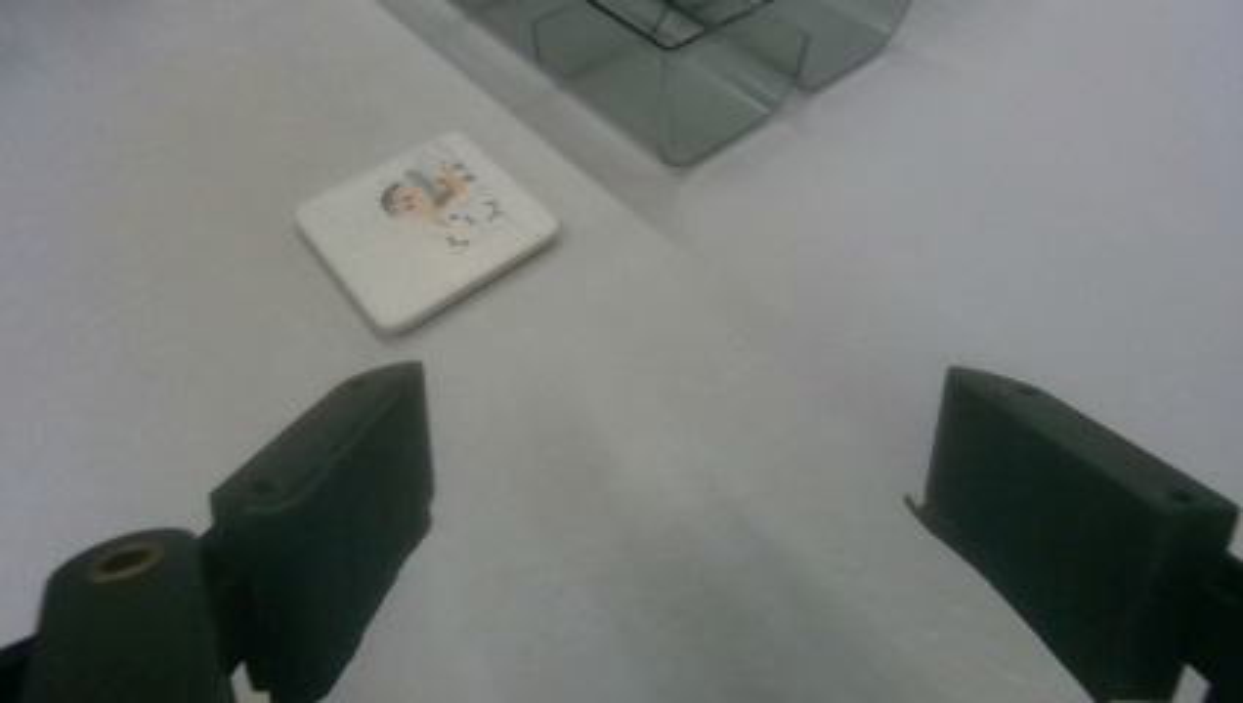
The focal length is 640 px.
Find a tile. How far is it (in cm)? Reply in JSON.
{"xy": [426, 227], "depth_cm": 18.1}
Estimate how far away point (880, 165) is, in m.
0.20
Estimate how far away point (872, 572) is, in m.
0.14
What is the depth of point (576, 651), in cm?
12.7
